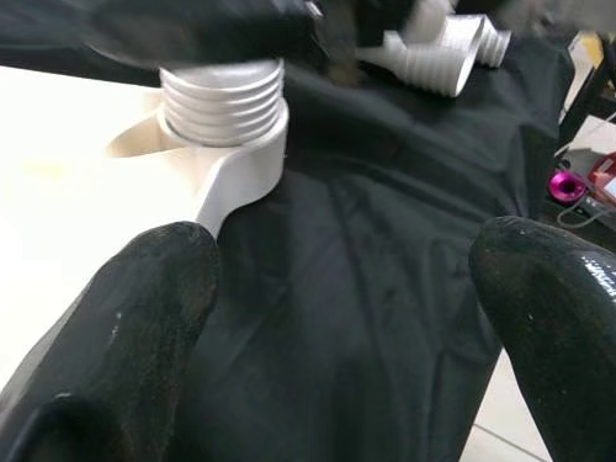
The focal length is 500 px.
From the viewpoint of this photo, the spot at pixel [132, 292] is 67 millimeters away.
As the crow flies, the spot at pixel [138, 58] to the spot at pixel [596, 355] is 139 millimeters.
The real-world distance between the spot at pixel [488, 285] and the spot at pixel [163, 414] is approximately 61 millimeters.
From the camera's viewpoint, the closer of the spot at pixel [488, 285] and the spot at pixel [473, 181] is the spot at pixel [488, 285].
